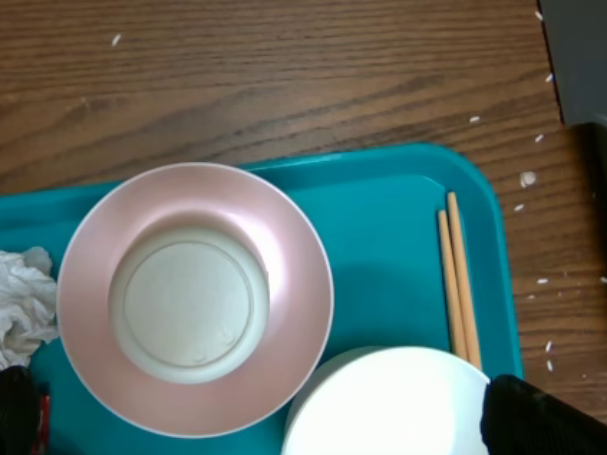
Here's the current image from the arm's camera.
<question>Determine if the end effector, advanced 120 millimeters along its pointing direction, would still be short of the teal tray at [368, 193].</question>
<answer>Yep.</answer>
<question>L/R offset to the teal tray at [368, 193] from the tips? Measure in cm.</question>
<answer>Right by 5.9 centimeters.</answer>
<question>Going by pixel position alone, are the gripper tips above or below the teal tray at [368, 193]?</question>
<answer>Below.</answer>
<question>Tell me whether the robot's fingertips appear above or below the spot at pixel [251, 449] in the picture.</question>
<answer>Above.</answer>
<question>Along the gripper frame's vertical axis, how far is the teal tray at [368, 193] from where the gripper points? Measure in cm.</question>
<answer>Down by 2.4 centimeters.</answer>
